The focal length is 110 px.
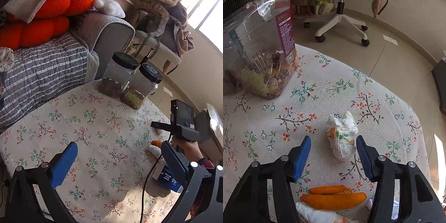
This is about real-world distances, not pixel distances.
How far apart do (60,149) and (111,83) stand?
0.913 feet

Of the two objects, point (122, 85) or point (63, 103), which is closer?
point (63, 103)

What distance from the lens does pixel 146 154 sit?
1.045ft

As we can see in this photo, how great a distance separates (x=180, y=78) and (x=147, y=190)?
1700mm

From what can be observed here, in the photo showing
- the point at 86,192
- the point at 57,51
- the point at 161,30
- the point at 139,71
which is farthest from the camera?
the point at 161,30

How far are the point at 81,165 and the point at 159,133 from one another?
313mm

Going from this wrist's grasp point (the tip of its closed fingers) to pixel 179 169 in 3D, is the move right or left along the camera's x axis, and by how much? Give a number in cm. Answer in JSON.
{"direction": "right", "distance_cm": 4.5}

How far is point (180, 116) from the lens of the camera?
0.240m

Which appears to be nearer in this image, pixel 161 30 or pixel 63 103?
pixel 63 103

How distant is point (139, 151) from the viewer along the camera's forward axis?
0.316 m

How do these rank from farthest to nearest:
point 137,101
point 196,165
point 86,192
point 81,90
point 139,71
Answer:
point 137,101 → point 81,90 → point 139,71 → point 86,192 → point 196,165

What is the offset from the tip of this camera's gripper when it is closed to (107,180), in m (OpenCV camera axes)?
(-0.024, 0.137, 0.100)

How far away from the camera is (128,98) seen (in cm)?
41.1

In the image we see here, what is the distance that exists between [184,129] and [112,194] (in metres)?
0.241

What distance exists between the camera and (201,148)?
856 mm

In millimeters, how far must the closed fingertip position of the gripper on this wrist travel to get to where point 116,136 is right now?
195

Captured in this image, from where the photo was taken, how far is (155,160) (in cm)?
31.3

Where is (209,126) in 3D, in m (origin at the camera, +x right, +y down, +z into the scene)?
(1.077, 0.168, 0.788)

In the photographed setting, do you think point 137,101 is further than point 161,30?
No

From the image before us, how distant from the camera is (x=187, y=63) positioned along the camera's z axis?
119.0 cm

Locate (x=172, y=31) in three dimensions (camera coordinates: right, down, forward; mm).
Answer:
(547, -755, 649)

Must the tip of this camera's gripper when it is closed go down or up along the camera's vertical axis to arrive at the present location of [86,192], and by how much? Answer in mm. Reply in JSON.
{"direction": "down", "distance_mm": 155}

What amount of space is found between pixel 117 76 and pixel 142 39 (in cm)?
56.8

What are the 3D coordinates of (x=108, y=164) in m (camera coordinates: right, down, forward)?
(-0.010, 0.143, 0.258)

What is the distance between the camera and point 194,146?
19.2 cm

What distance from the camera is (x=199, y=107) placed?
52.62 inches

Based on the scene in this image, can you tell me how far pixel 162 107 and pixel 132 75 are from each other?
827 mm
